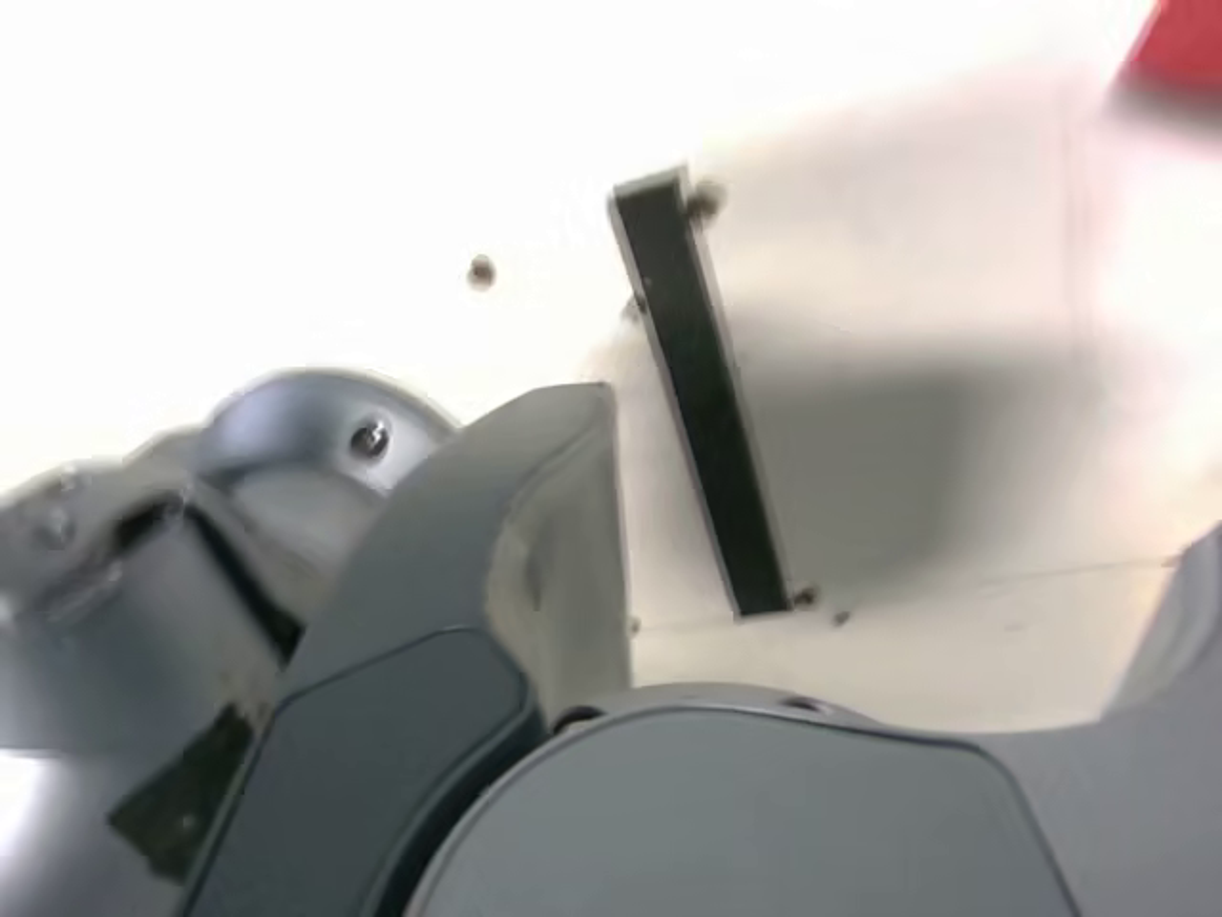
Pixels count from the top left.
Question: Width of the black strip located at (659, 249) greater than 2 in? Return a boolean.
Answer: False

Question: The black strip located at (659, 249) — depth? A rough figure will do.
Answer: 0.20 m.

